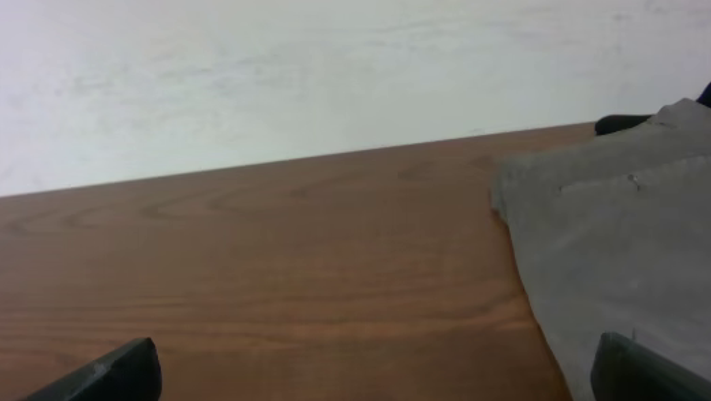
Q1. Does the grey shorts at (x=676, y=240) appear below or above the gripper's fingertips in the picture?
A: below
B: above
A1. B

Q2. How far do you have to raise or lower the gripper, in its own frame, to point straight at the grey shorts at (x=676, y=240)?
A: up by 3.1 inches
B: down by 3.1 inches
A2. B

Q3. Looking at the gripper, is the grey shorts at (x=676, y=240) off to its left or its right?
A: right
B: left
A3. A

